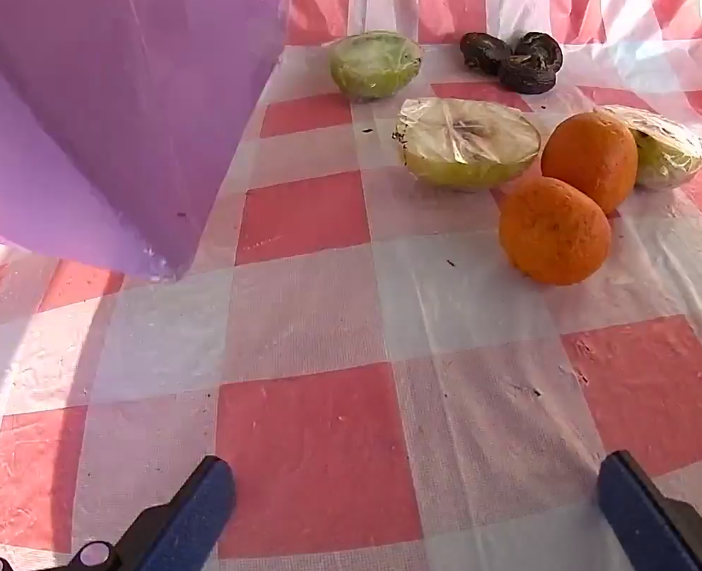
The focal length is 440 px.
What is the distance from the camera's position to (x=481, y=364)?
0.426ft

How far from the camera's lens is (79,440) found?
5.05 inches

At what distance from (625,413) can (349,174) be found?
0.161 metres

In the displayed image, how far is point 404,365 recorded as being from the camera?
0.133 meters

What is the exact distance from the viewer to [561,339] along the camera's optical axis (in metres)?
0.132

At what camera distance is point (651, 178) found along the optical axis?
16.3cm

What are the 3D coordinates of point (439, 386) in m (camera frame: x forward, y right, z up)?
(0.127, 0.026, -0.030)

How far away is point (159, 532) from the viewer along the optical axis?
0.237ft

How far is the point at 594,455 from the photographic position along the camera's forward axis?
10.3 centimetres

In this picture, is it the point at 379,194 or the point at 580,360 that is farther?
the point at 379,194

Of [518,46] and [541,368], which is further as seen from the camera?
[518,46]

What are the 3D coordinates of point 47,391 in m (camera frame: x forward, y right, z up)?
(0.144, -0.126, -0.037)

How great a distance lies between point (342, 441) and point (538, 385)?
0.062m

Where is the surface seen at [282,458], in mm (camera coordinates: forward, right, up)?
(117, -21, -49)

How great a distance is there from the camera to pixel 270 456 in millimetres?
119

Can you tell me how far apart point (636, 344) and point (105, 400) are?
0.190 m

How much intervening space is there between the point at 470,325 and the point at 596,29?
1.066 feet

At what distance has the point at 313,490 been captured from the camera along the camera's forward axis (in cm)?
11.0

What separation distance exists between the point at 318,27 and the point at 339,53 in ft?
0.178

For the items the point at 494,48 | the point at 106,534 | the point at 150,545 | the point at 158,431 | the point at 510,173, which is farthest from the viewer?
the point at 494,48

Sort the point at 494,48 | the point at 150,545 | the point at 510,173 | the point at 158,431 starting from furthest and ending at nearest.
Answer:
the point at 494,48 → the point at 510,173 → the point at 158,431 → the point at 150,545

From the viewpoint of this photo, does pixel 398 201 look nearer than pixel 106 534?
No

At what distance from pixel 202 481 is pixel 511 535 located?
7.9cm
